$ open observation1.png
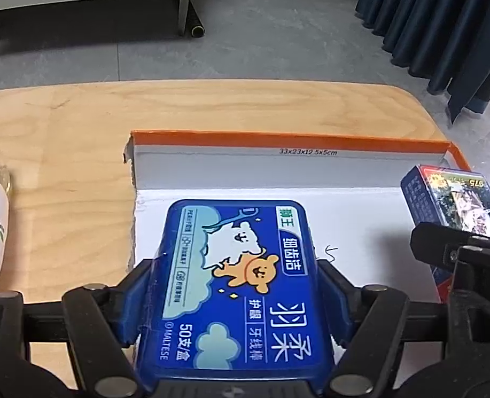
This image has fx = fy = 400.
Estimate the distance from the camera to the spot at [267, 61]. It's roughly 110.4 centimetres from the lens.
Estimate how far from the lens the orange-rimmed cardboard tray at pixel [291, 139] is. The orange-rimmed cardboard tray at pixel [291, 139] sits about 24.2 centimetres away.
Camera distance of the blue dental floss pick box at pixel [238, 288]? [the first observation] Its depth is about 12.8 centimetres.
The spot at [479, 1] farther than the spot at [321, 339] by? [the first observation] 77.4 centimetres more distance.
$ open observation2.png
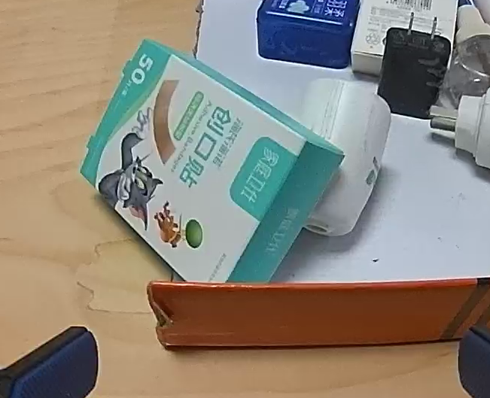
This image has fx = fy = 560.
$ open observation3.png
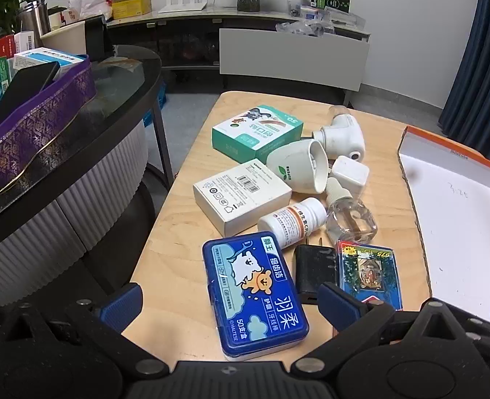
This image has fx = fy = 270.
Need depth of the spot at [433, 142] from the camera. I'd say 33.5 centimetres.
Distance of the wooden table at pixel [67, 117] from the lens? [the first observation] About 28.9 centimetres.
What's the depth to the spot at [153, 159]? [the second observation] Approximately 22.4 centimetres.
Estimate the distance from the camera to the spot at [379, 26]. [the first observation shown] Maybe 131.6 centimetres.
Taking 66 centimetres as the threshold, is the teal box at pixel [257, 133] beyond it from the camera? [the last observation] No.
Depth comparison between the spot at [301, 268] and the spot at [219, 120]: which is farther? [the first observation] That would be the spot at [219, 120].
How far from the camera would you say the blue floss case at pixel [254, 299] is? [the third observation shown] Looks like 17.0 centimetres.
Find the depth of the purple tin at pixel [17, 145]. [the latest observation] Roughly 19.8 centimetres from the viewpoint.
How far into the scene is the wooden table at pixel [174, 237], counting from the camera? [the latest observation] Close to 24.4 centimetres.
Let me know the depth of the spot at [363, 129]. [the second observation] About 22.3 centimetres.
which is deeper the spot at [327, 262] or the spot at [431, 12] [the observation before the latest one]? Farther: the spot at [431, 12]
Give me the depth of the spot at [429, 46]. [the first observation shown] Its depth is about 110.2 centimetres.
